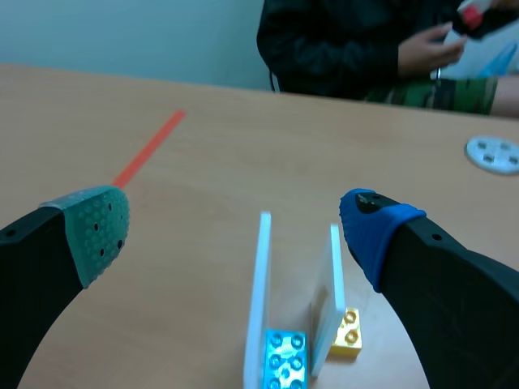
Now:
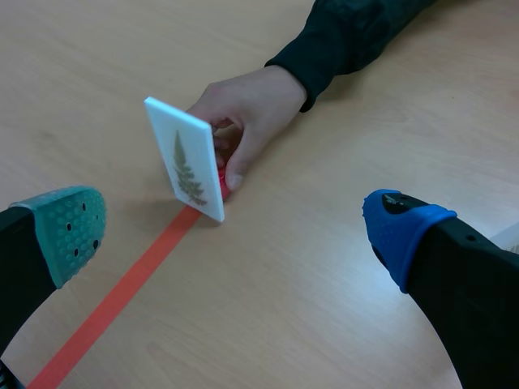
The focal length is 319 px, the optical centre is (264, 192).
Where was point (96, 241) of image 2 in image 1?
on the gripper
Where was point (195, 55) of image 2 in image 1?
[4, 186]
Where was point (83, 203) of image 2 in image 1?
on the gripper
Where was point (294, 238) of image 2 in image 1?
[86, 360]
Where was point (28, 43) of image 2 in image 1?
out of view
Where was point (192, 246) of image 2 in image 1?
out of view
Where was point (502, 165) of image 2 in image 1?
[292, 231]
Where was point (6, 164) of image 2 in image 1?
out of view
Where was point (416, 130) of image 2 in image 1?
[217, 216]
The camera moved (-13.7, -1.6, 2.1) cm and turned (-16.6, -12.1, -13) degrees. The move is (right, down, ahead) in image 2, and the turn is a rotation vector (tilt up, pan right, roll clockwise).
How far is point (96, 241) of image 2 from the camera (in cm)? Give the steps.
Match in image 1: it moves with the camera, so can't triangulate
Estimated depth: about 10.6 cm
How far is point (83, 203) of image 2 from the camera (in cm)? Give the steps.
Match in image 1: it moves with the camera, so can't triangulate
Estimated depth: about 9.7 cm
